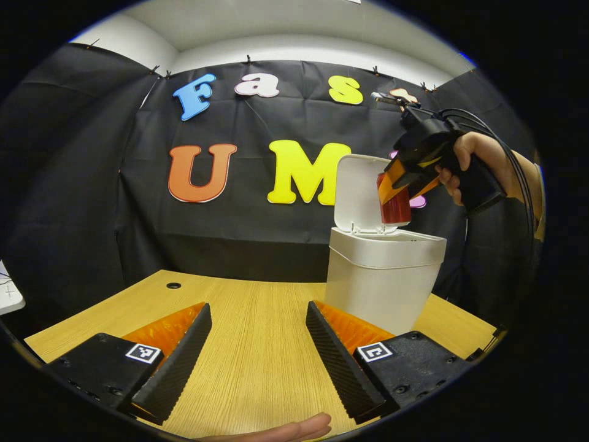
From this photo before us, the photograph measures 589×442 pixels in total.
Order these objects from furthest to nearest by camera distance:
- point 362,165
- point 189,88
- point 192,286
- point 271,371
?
point 189,88 > point 192,286 > point 362,165 > point 271,371

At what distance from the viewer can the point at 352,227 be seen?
0.42 metres

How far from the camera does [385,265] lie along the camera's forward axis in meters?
0.25

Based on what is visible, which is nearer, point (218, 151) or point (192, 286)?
point (192, 286)

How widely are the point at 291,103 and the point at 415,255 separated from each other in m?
0.82

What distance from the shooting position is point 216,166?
0.68 m

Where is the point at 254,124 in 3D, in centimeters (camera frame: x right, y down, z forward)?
(-14.6, -45.2, 70.9)

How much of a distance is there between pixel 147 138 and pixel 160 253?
58.7 cm

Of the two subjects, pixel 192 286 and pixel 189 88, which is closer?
pixel 192 286

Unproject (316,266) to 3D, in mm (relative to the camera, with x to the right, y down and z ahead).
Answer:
(83, 185, 698)

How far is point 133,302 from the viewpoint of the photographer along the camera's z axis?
342mm

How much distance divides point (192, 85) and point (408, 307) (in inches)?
48.11

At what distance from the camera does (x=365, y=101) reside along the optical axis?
0.79m

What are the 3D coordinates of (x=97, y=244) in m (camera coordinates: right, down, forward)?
(-0.744, 0.096, 0.457)

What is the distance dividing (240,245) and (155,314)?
400mm

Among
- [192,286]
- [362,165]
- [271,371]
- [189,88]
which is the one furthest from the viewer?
[189,88]

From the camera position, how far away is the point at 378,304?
26.3cm

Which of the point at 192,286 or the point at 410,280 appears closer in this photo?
the point at 410,280

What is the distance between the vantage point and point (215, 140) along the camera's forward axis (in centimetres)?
68.5

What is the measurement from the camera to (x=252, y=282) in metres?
0.63

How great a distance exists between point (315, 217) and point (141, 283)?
666 millimetres

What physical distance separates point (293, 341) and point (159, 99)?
121.3 centimetres

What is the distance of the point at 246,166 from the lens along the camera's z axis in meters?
0.70
